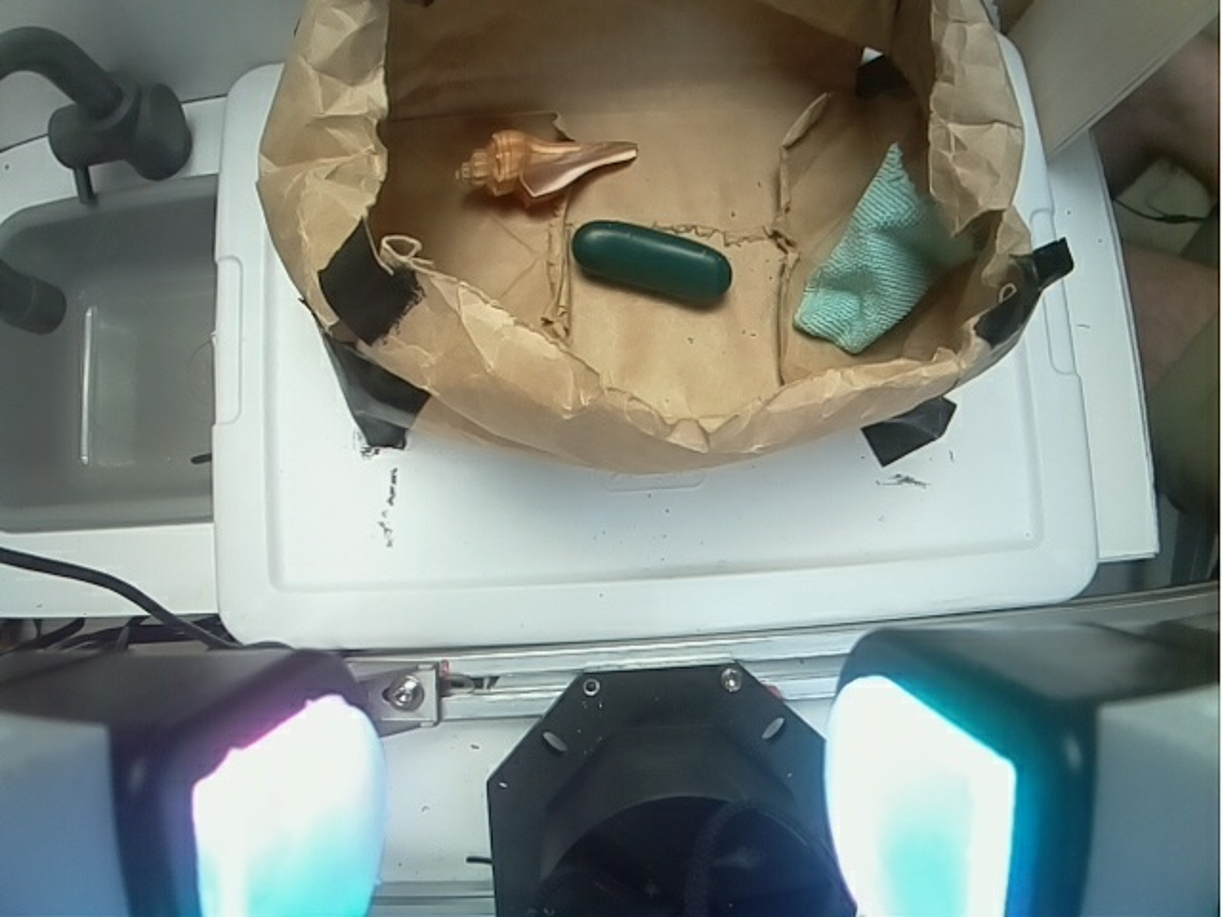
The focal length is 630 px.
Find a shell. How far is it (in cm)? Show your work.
Pixel: (541, 169)
Endpoints: (543, 198), (549, 141)
Size in pixels = √((549 − 543)² + (198 − 141)²) = 57 px
True size ≈ 2.7 cm
Depth = focal length × true size / size in pixels = 630 × 2.7 / 57 = 29.8 cm
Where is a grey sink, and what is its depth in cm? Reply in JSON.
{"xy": [94, 383], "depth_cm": 35.6}
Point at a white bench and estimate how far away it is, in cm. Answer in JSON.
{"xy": [669, 533], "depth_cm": 28.8}
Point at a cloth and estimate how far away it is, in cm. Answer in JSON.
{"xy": [875, 270], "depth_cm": 25.5}
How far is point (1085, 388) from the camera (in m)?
0.290
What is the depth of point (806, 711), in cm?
27.8
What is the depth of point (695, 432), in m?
0.165
